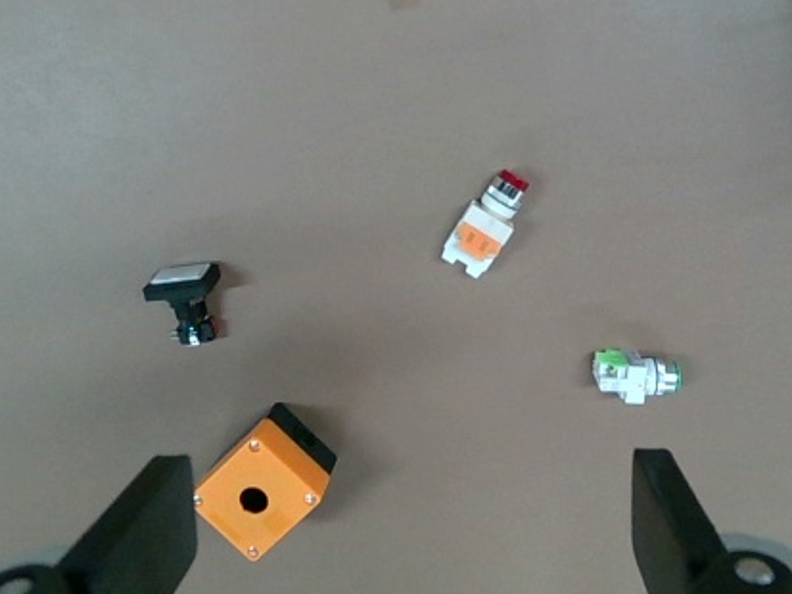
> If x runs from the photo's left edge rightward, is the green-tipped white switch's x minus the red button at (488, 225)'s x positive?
yes
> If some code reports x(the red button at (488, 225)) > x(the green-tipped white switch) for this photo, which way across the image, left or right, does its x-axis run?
left
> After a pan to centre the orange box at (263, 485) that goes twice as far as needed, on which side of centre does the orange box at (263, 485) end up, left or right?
right
